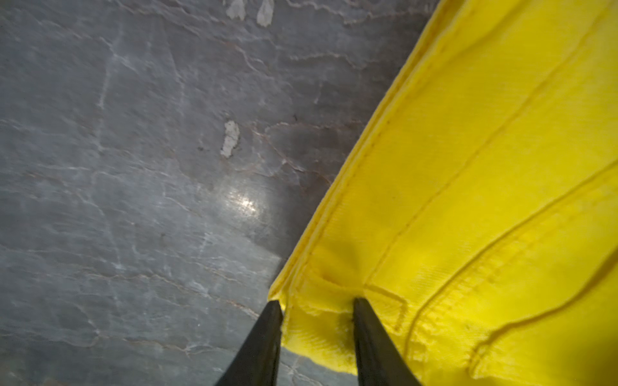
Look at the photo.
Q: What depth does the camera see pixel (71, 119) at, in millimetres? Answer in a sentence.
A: The estimated depth of pixel (71, 119) from the camera is 91 mm.
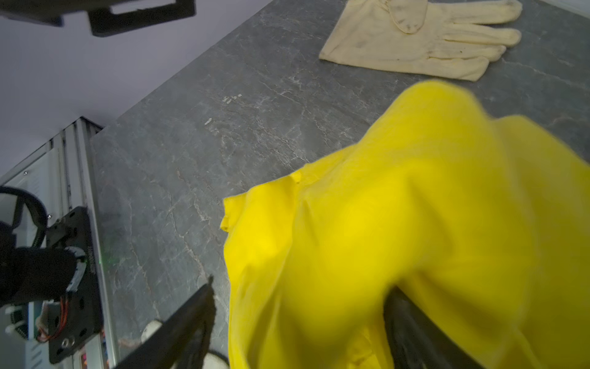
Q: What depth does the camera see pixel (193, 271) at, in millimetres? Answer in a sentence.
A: The estimated depth of pixel (193, 271) from the camera is 265 mm.
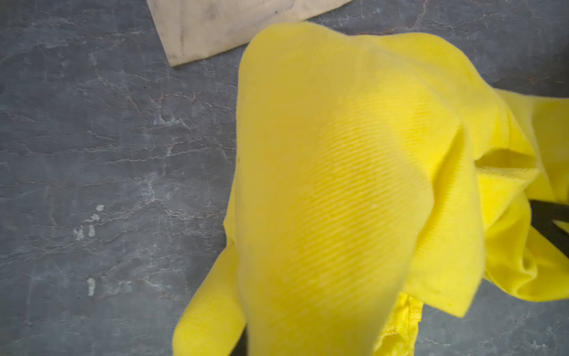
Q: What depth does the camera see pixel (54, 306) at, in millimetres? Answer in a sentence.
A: The estimated depth of pixel (54, 306) from the camera is 183 mm.
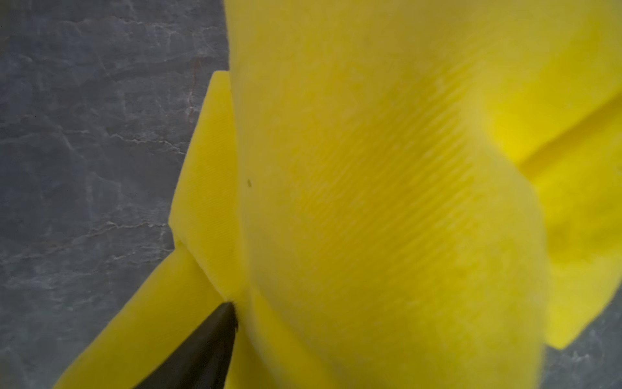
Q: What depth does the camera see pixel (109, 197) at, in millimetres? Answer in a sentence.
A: The estimated depth of pixel (109, 197) from the camera is 134 mm.
